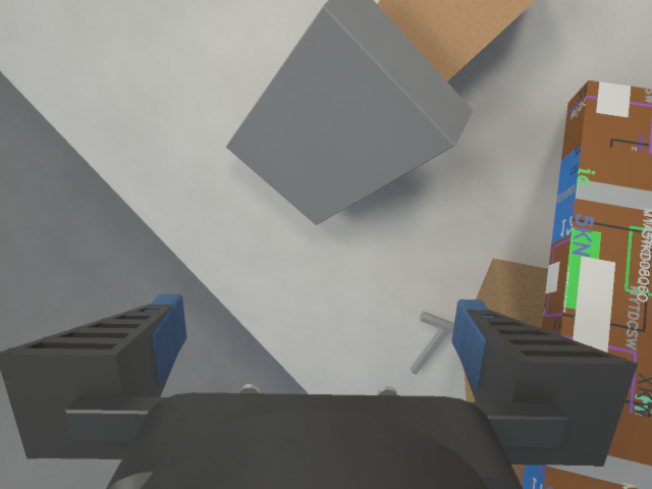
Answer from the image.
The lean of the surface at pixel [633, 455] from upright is 42 deg.
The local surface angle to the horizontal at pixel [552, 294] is 90 deg.
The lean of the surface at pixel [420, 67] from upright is 25 deg.
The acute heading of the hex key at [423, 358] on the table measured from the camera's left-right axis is 73 deg.
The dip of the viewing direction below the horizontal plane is 52 deg.
